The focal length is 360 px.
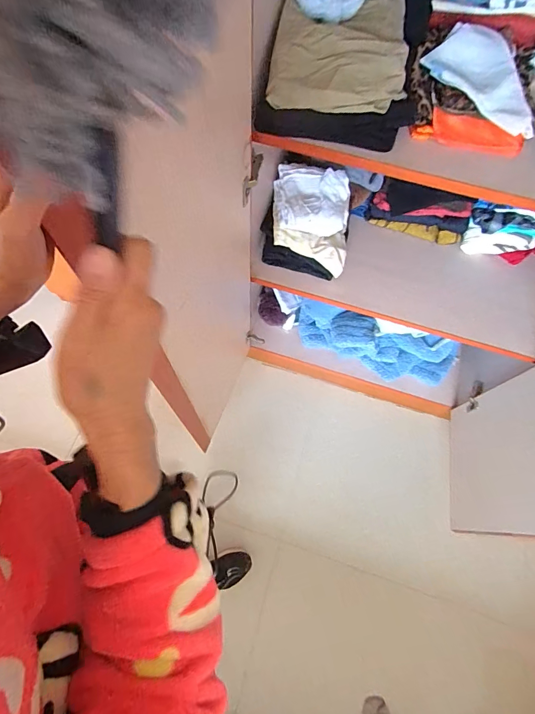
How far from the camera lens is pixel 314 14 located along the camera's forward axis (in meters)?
0.579

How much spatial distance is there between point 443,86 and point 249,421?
1264mm

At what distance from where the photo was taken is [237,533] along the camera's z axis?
56.65 inches

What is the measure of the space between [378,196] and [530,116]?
47.1cm

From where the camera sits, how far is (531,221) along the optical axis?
0.982 m

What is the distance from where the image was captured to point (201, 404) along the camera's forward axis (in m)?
1.125

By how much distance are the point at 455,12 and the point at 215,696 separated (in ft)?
3.629

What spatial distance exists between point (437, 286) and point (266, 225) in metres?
0.509

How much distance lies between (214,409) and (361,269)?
26.33 inches

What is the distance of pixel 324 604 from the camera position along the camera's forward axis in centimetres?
133.7

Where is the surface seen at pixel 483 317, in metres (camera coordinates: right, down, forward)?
(0.582, -0.110, 0.988)

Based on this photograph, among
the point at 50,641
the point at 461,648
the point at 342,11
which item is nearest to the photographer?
the point at 50,641

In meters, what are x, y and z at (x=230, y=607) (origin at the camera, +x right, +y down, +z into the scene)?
(-0.139, 0.940, 1.419)

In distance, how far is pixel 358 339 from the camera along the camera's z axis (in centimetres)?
130.0

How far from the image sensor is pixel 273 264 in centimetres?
102.9

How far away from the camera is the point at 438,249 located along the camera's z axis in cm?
107.5

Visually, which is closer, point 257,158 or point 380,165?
point 380,165

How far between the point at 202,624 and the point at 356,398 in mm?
1315

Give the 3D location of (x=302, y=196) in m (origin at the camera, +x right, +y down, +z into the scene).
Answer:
(0.092, -0.429, 0.952)

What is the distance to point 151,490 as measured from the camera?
246 mm

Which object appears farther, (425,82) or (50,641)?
(425,82)

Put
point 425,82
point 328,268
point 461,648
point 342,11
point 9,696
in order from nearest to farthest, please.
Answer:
point 9,696
point 342,11
point 425,82
point 328,268
point 461,648

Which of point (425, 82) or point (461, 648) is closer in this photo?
point (425, 82)
